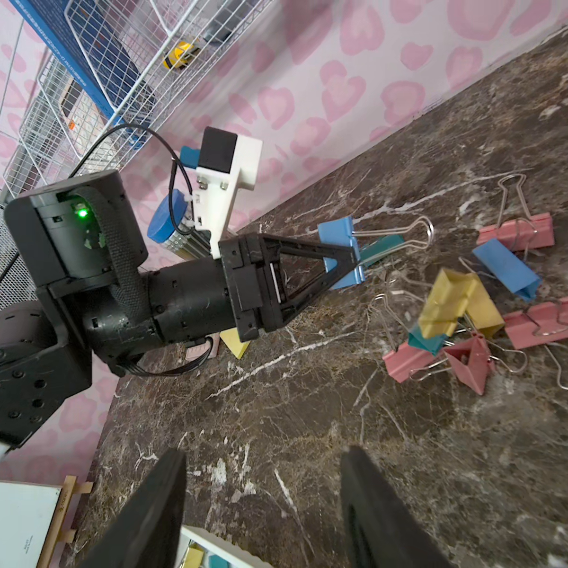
To push the blue lid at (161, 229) toward the pink clip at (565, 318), which side of the blue lid does my hand go on, right or left, from the camera's view?
Answer: Left
If the robot finishes with the pink clip and moves on to the blue lid, is its sideways motion in the image to the left or right?
Answer: Left
If the pink clip were picked up and set down right beside the blue lid, would it have moved mostly toward the camera or away from the camera?
Answer: Away from the camera
